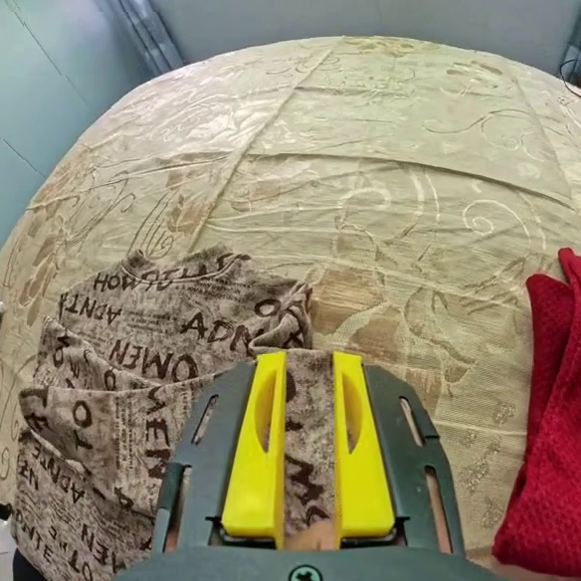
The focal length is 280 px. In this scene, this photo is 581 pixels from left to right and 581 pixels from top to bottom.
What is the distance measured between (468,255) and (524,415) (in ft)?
0.736

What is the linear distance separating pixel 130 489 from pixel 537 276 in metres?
0.613

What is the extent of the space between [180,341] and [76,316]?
304 mm

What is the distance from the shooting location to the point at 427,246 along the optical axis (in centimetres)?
36.7

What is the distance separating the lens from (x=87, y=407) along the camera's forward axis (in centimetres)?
36.9

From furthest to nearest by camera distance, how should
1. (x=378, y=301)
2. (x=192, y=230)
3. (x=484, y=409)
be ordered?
(x=192, y=230), (x=378, y=301), (x=484, y=409)

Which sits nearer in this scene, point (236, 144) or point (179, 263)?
point (179, 263)

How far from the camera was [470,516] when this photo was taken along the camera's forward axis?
19.0 cm

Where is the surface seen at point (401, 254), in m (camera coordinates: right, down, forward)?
(0.151, -0.056, 0.371)

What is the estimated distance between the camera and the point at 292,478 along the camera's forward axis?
0.805 feet

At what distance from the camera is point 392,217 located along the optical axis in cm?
40.4

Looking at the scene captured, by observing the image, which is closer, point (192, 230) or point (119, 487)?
point (119, 487)

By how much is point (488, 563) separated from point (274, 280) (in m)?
0.447

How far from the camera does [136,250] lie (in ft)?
1.586

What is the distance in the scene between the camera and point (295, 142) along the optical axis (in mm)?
552

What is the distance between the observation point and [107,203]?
671mm

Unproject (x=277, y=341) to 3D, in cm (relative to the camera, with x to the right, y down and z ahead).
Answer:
(-1.7, 6.2, 34.0)

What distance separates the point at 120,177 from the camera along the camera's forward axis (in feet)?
2.370

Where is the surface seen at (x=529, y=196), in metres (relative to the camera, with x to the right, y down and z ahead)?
(0.394, -0.193, 0.365)

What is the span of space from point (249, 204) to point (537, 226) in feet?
1.565

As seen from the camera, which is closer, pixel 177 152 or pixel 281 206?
pixel 281 206

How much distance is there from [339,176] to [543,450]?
48.7cm

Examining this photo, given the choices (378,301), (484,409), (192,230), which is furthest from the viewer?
(192,230)
